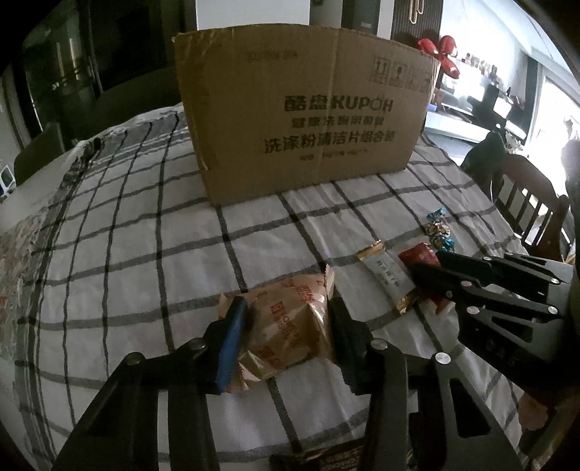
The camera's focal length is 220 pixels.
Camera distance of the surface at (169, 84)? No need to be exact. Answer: Somewhere near 410 mm.
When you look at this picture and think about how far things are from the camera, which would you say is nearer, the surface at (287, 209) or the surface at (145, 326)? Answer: That's the surface at (145, 326).
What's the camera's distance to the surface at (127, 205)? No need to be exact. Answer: About 199 mm.
